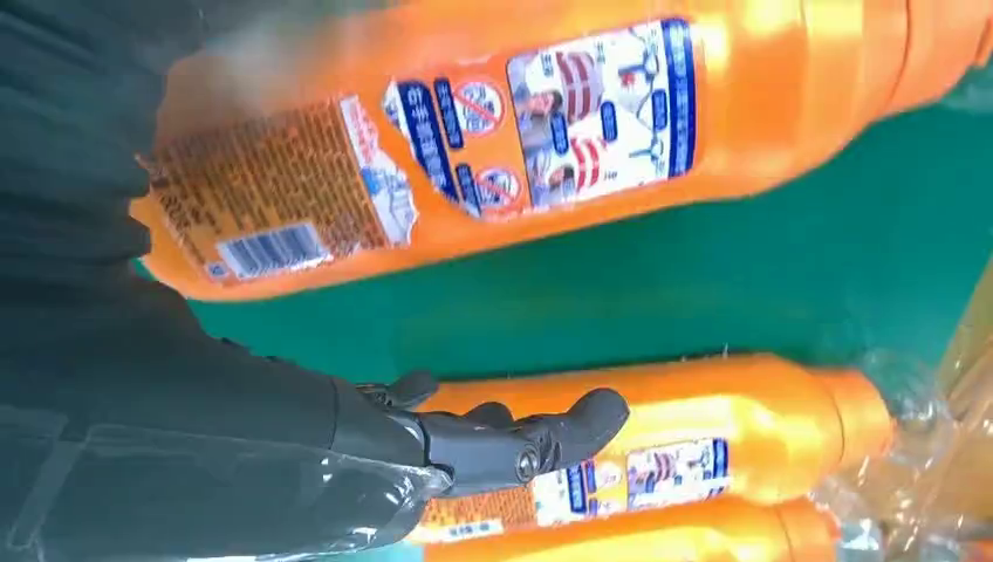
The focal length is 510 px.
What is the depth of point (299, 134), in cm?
13.6
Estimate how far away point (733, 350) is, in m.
0.282
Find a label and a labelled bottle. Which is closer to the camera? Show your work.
Label: pixel (546, 128), depth ≈ 14.1 cm
Labelled bottle: pixel (725, 529), depth ≈ 31.2 cm
Compare the depths: 14.1 < 31.2
Closer to the camera: label
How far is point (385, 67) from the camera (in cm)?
13.1
